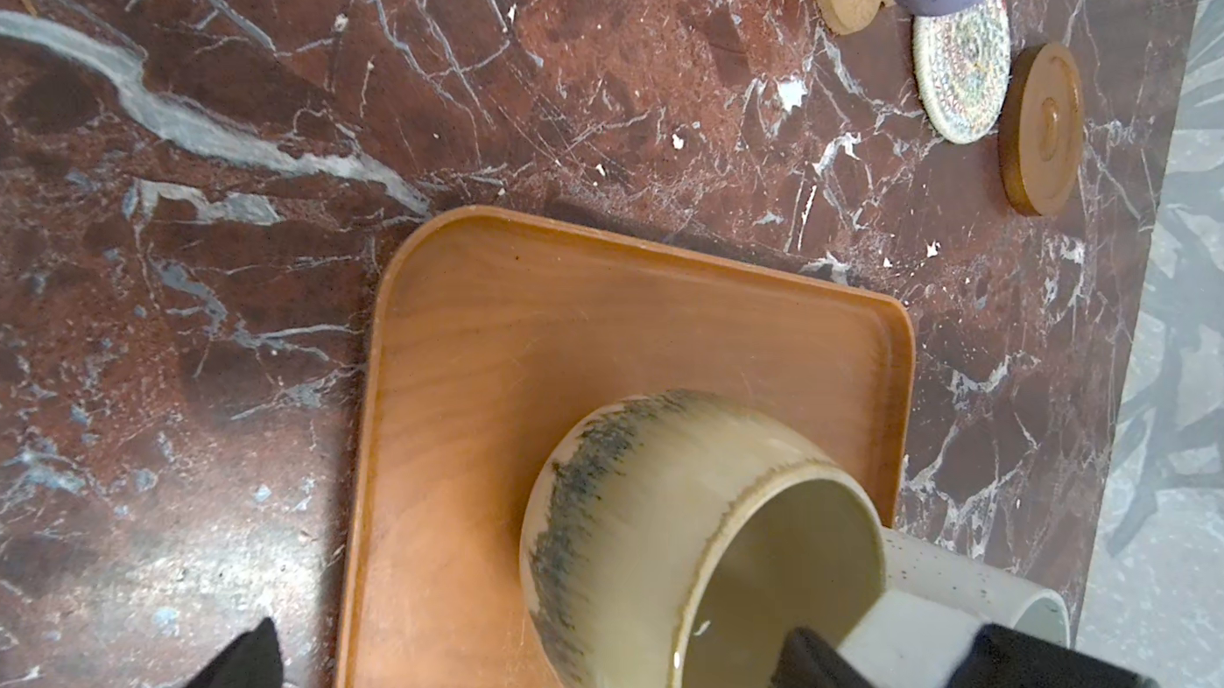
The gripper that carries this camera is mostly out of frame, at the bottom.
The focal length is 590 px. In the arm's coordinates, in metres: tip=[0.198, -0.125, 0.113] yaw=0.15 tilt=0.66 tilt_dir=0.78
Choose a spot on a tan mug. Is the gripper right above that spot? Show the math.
Tan mug: at (625, 512)
Where the gripper would land: (345, 480)
Gap right in the image ≈ 0.058 m
Gap up in the image ≈ -0.002 m
Image right, in the arm's axes = (cos(yaw), sin(yaw)) = (cos(0.15), sin(0.15)) = (0.989, 0.149)
Image up, in the arm's axes = (-sin(yaw), cos(yaw)) = (-0.149, 0.989)
Move = gap right × image right + gap up × image up = 0.058 × (0.989, 0.149) + (-0.002) × (-0.149, 0.989) = (0.058, 0.007) m
Target = tip + move = (0.198, -0.125) + (0.058, 0.007) = (0.256, -0.118) m
Length of the move = √(0.058² + 0.007²) = 0.058 m
Lined up (within 0.02 m)? 0.058 ≥ 0.02, so no
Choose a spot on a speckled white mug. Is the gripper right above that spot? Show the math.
Speckled white mug: at (962, 581)
Where the gripper would land: (345, 480)
Gap right in the image ≈ 0.228 m
Gap up in the image ≈ -0.060 m
Image right, in the arm's axes = (cos(yaw), sin(yaw)) = (cos(0.15), sin(0.15)) = (0.989, 0.149)
Image up, in the arm's axes = (-sin(yaw), cos(yaw)) = (-0.149, 0.989)
Move = gap right × image right + gap up × image up = 0.228 × (0.989, 0.149) + (-0.060) × (-0.149, 0.989) = (0.234, -0.025) m
Target = tip + move = (0.198, -0.125) + (0.234, -0.025) = (0.432, -0.150) m
Length of the move = √(0.234² + (-0.025)²) = 0.235 m
Lined up (within 0.02 m)? 0.235 ≥ 0.02, so no
